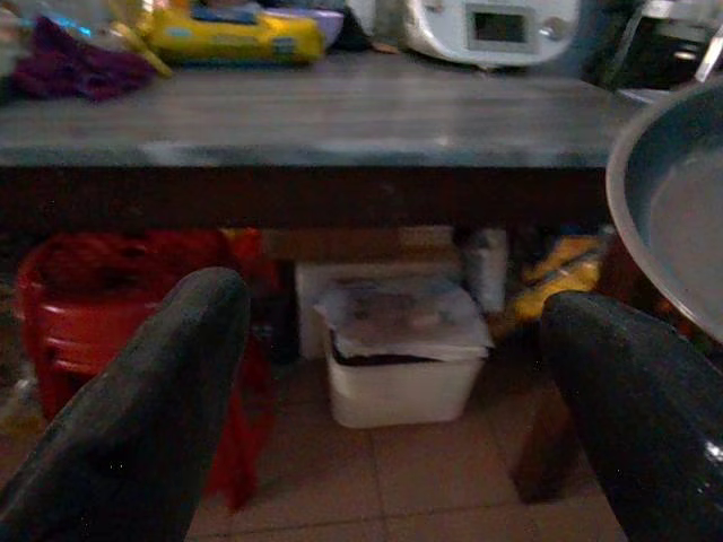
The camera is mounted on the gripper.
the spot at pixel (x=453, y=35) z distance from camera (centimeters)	73.8
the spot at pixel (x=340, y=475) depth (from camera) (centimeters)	90.5
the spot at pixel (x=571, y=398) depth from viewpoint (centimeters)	9.0
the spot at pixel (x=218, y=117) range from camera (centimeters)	44.1
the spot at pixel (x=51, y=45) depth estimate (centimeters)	47.4
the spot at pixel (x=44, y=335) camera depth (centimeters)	58.8
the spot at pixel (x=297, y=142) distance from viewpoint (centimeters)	40.0
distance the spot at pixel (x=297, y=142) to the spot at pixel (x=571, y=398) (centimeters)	35.3
